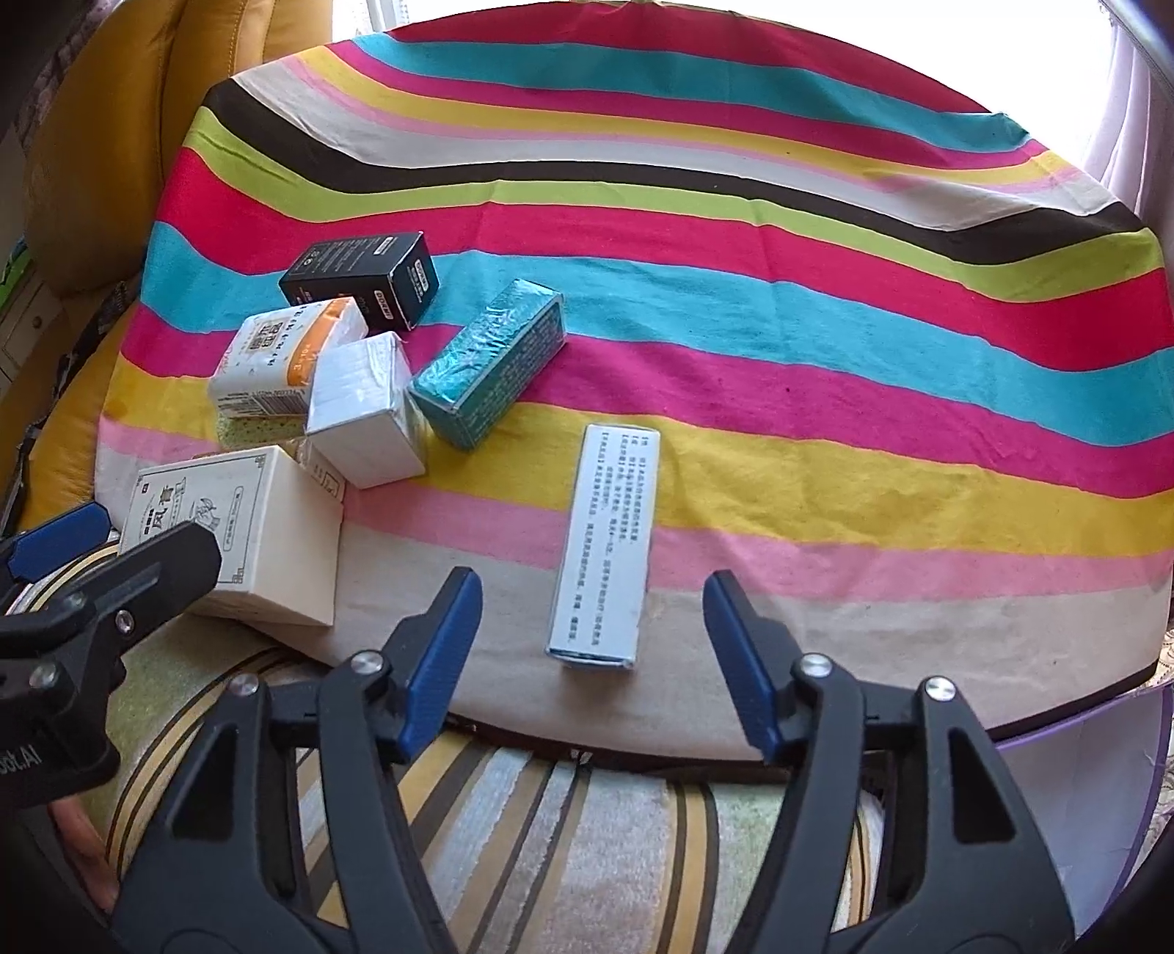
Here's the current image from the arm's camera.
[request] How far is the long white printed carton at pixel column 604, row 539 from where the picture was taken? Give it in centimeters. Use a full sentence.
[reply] The estimated depth of the long white printed carton at pixel column 604, row 539 from the camera is 12.4 cm.
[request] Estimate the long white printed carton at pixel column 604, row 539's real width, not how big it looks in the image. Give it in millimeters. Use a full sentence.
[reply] In reality, the long white printed carton at pixel column 604, row 539 is 23 mm wide.
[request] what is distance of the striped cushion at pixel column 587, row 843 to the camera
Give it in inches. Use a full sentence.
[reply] The distance between the lens and the striped cushion at pixel column 587, row 843 is 3.6 in.
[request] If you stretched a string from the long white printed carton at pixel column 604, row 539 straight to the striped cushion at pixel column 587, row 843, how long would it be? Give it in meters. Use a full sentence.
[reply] The long white printed carton at pixel column 604, row 539 and the striped cushion at pixel column 587, row 843 are 0.092 m apart.
